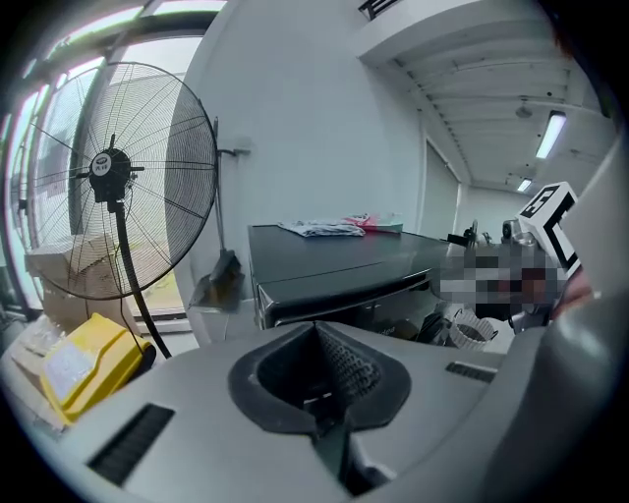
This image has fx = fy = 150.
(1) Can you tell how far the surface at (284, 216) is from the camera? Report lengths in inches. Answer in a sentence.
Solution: The z-distance from the camera to the surface at (284, 216) is 34.1 in.
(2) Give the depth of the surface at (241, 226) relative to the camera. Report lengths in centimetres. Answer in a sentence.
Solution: Relative to the camera, the surface at (241, 226) sits at a depth of 75.0 cm.
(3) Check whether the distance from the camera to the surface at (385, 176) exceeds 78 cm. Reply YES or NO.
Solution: YES
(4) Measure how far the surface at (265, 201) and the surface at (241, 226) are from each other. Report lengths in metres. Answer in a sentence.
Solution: The direct distance between the surface at (265, 201) and the surface at (241, 226) works out to 0.191 m.
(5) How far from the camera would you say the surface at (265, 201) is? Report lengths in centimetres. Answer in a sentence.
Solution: The surface at (265, 201) has a depth from the camera of 78.9 cm.
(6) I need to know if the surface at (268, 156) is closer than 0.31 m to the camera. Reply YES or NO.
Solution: NO
